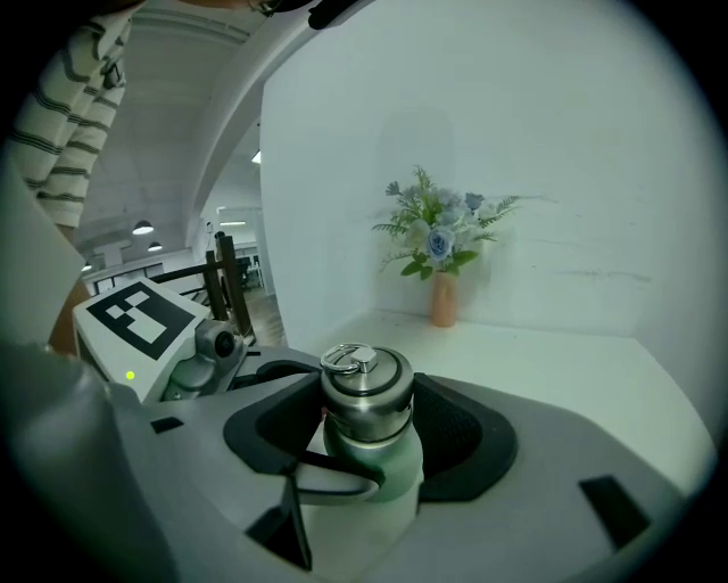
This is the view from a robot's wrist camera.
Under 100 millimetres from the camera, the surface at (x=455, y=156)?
Nope
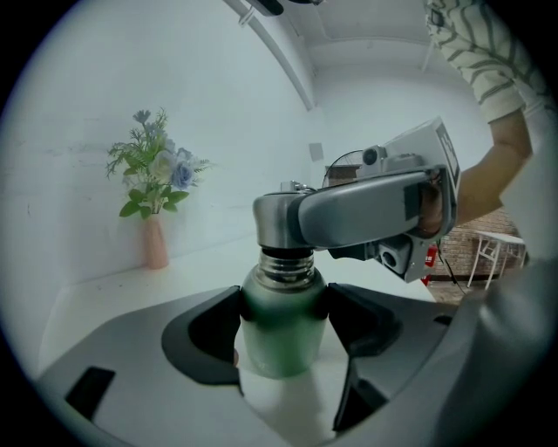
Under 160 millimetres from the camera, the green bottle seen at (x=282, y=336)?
Yep
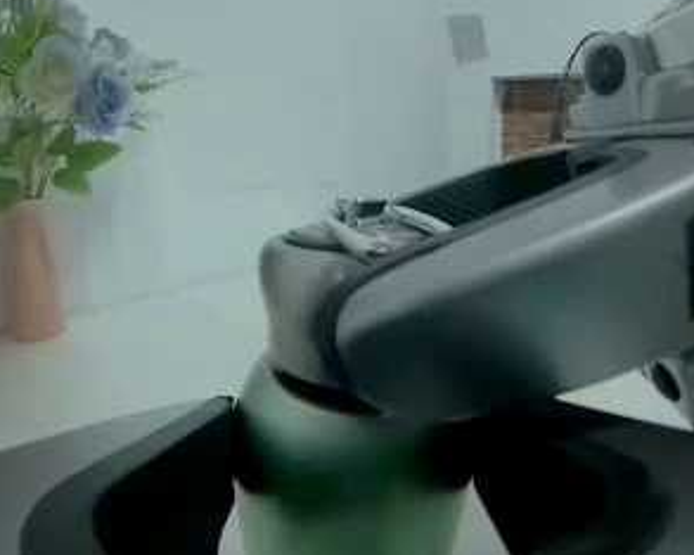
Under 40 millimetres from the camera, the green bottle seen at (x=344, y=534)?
Nope
